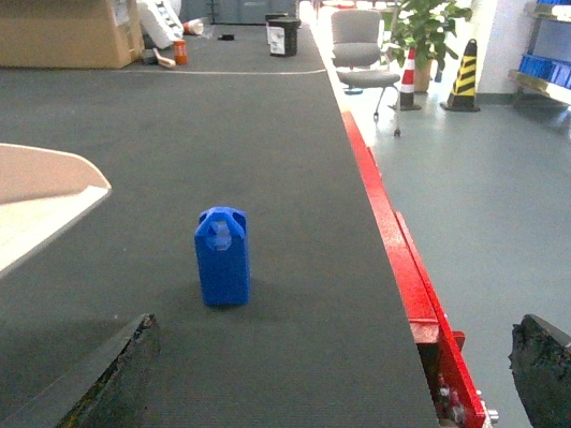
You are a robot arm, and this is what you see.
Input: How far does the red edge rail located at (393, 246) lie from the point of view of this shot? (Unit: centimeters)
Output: 52.5 cm or so.
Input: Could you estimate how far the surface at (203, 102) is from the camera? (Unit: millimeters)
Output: Maybe 1122 mm.
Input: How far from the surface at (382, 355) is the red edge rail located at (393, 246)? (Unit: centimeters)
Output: 18.6 cm or so.
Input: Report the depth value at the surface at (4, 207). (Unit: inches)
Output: Roughly 14.2 in.
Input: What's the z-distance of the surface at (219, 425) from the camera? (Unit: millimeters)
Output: 310 mm, roughly.
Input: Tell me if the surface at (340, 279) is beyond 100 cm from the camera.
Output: no
